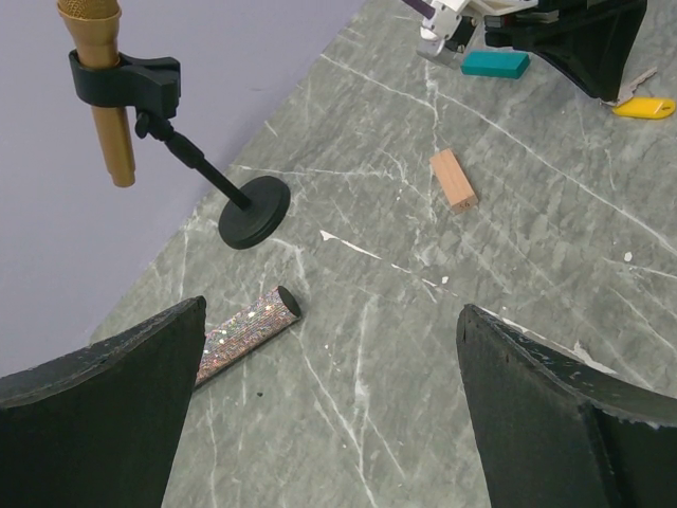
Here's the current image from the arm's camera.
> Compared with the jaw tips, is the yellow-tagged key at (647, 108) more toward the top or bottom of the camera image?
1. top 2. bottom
1.
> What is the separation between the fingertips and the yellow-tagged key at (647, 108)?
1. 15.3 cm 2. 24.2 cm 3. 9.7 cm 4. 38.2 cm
4.
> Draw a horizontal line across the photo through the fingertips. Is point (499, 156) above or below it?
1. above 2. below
1.
